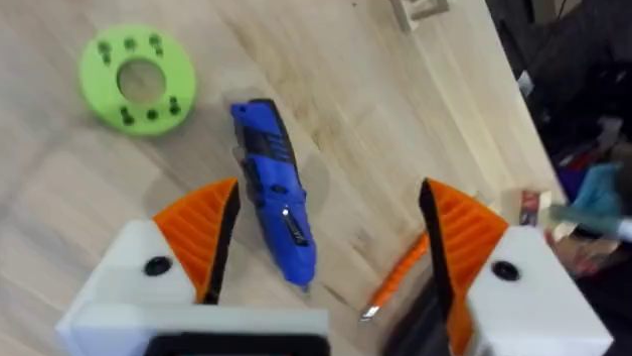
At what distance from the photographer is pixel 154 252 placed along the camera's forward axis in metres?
0.140

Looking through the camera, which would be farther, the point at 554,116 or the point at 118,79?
the point at 554,116

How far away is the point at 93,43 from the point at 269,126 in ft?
0.510

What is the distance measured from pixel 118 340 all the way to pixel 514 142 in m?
0.617

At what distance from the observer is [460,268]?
137mm

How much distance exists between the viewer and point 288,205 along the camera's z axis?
0.372 meters

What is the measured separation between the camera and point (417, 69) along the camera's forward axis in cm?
46.7

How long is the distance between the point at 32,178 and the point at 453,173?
489 millimetres

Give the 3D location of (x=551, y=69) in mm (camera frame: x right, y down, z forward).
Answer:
(1370, -632, 2101)

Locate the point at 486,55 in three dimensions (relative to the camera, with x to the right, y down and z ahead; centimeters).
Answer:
(24.4, -17.4, 51.9)

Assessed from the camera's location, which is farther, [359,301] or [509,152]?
[509,152]

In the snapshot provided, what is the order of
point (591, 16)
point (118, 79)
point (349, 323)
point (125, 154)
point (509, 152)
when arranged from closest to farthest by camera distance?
point (118, 79) → point (125, 154) → point (349, 323) → point (509, 152) → point (591, 16)

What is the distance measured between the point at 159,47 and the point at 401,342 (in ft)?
1.506

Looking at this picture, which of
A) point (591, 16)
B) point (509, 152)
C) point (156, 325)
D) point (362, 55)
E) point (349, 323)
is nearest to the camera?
point (156, 325)

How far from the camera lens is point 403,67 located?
0.456 m

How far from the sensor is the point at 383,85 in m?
0.448

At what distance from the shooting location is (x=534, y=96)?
207.6cm

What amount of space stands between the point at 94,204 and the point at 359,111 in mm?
292

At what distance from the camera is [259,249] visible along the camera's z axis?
41.2cm

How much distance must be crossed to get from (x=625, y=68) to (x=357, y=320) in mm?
2526

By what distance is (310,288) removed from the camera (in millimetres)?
453

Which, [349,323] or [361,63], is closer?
[361,63]

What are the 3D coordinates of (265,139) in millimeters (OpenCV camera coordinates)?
(-49, -37, 354)
